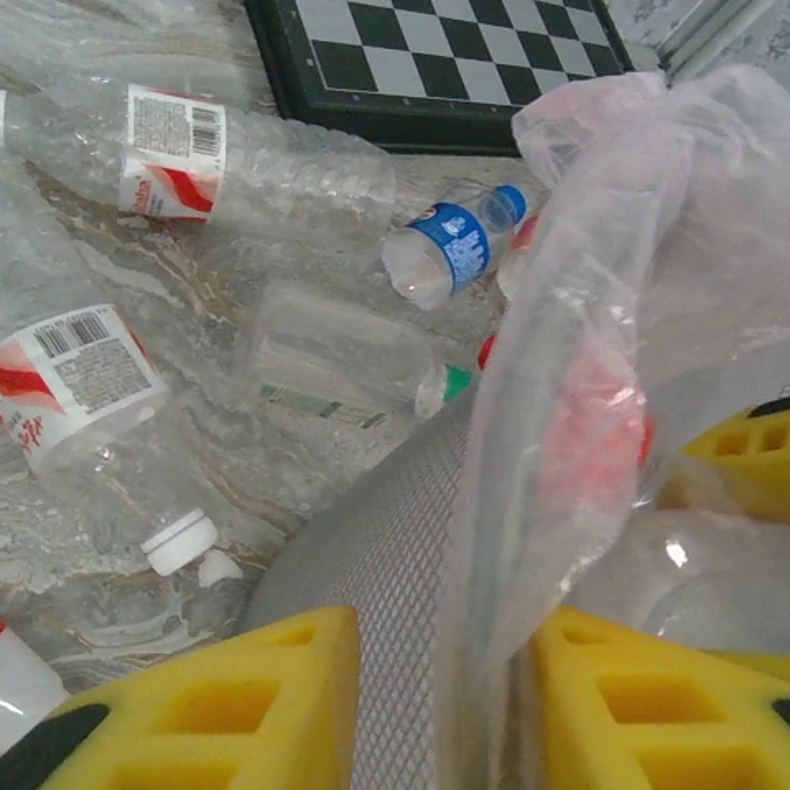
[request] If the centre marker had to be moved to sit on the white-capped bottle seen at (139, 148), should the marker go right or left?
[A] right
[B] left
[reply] B
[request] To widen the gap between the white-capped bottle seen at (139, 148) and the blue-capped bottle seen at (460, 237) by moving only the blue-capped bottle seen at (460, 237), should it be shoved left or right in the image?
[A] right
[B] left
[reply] A
